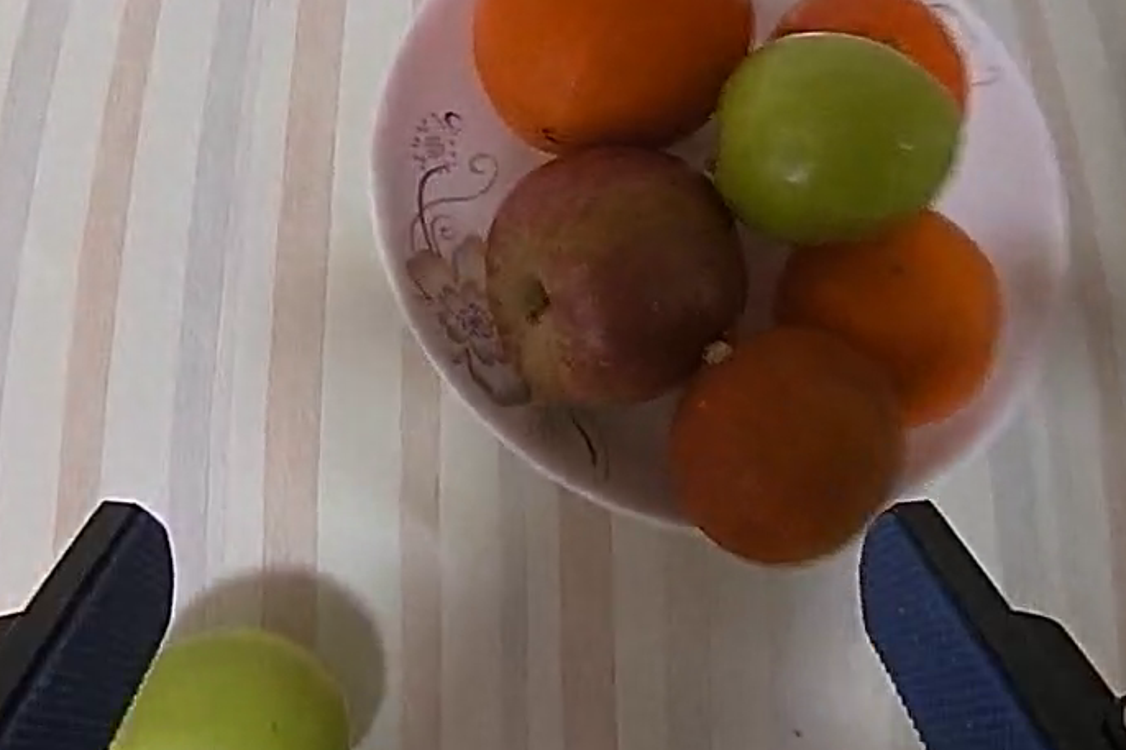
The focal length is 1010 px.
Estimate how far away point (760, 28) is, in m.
0.322
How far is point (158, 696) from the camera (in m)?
0.210
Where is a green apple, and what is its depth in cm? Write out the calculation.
Location: (836, 138)
Edges: (833, 240), (843, 35)
Apparent size = sqrt((843 - 833)^2 + (240 - 35)^2) = 205 px
Physical size: about 4.9 cm
Depth = focal length * physical size / apparent size = 1010 * 4.9 / 205 = 24.1 cm
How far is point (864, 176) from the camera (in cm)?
22.3
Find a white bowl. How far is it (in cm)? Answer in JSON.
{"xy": [453, 161], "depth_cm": 29.5}
